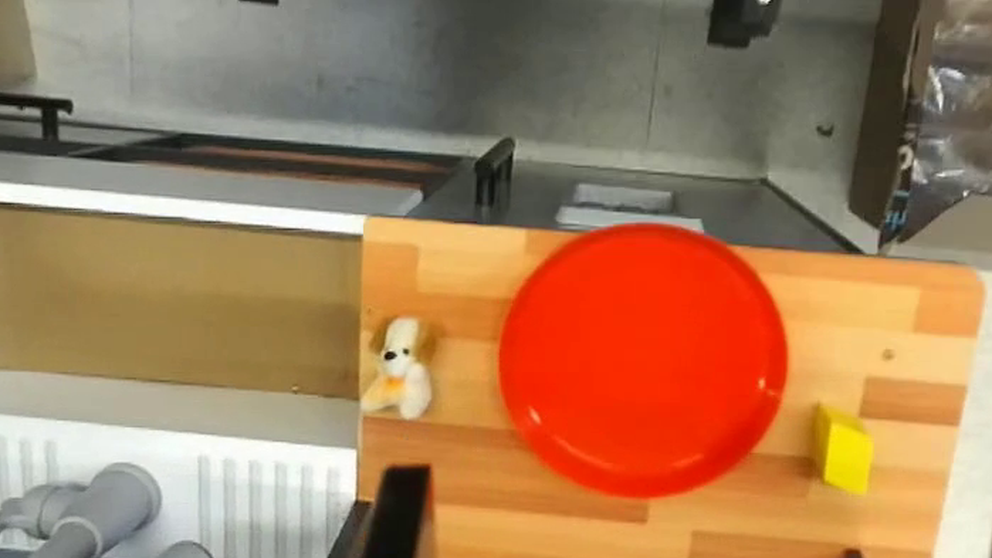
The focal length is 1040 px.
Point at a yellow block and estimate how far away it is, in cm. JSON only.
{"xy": [843, 449], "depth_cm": 63.2}
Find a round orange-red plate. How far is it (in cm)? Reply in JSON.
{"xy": [643, 362], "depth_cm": 68.2}
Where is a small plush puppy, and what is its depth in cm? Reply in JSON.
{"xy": [400, 369], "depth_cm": 63.7}
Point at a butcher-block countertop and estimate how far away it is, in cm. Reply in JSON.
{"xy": [517, 526], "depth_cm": 73.0}
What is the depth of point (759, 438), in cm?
65.8
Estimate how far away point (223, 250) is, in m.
0.78
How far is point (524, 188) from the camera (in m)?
0.90
